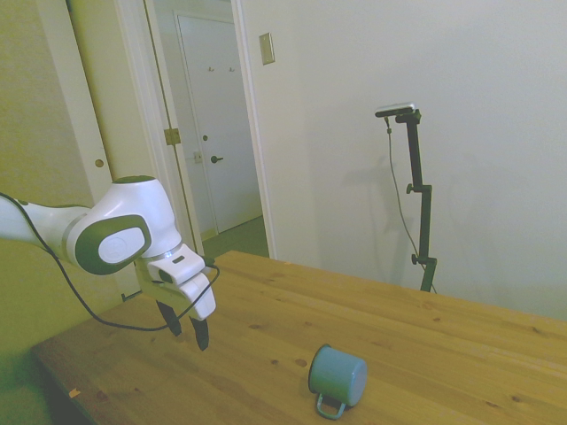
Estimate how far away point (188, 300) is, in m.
0.61
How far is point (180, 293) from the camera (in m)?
0.62
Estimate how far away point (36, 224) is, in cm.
54.3
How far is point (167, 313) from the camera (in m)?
0.71
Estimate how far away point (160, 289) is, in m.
0.66
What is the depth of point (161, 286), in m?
0.66
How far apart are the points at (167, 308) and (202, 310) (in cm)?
14.8
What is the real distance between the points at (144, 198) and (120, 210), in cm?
4.1
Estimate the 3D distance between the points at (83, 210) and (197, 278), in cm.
21.7
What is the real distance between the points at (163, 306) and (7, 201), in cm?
32.6
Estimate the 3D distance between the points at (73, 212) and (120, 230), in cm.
12.0
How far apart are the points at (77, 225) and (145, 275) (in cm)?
14.7
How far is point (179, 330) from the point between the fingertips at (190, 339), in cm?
4.1
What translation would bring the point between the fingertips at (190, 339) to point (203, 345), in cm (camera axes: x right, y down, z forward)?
3.3, -0.1, -3.6
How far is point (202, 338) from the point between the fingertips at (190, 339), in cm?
5.8
